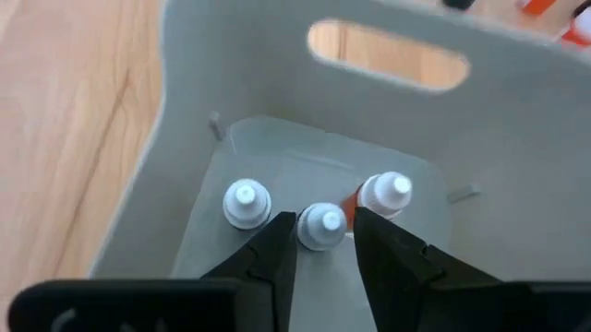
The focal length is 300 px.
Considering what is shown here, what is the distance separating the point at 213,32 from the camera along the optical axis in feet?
0.324

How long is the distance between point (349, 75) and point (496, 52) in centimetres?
4.7

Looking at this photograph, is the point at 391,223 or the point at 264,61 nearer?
the point at 391,223

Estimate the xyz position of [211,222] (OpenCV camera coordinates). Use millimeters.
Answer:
(-38, 23, 130)

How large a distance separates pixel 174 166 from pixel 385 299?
0.080m

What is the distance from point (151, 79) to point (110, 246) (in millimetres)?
100

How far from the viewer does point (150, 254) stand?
0.102 m

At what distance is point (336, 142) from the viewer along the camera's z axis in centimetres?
15.0

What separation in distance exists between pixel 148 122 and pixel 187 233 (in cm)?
5.8

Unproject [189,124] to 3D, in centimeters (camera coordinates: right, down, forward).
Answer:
(-3.9, -1.7, 11.0)

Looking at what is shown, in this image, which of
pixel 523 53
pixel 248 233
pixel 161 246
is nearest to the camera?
pixel 523 53

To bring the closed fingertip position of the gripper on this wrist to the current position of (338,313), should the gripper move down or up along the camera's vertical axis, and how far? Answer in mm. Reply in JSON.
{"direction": "down", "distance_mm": 42}

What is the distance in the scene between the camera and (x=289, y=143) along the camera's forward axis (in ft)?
0.482

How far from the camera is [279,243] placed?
74 millimetres

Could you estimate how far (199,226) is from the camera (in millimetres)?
129

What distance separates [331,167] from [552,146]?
83mm

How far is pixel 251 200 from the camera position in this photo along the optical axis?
10.6 cm

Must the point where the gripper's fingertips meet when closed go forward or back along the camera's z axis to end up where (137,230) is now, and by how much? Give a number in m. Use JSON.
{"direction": "back", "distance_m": 0.019}

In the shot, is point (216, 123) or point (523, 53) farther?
point (216, 123)

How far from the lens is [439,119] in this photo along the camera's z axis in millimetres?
124

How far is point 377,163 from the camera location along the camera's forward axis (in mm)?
149

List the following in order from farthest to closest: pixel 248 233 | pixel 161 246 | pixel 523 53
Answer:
1. pixel 248 233
2. pixel 161 246
3. pixel 523 53

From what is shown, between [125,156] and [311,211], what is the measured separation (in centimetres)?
9.0

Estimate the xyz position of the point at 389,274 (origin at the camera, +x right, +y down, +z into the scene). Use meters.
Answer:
(0.023, 0.027, 0.075)

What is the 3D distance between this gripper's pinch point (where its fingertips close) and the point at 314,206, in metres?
0.010

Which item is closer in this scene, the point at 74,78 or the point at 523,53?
the point at 523,53

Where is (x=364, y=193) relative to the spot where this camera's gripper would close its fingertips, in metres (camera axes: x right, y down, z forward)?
(0.015, -0.010, 0.002)
